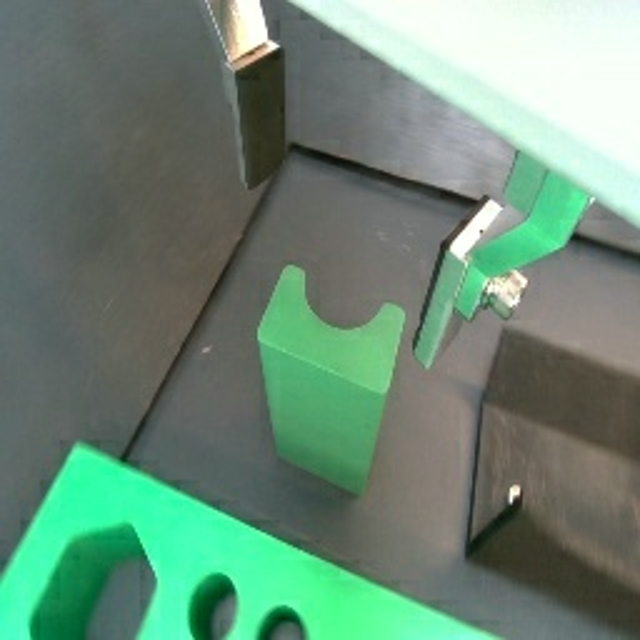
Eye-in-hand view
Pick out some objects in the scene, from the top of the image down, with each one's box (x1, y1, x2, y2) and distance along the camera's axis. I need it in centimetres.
1. green block: [258, 265, 405, 495], 17.3 cm
2. green block: [0, 445, 488, 640], 18.6 cm

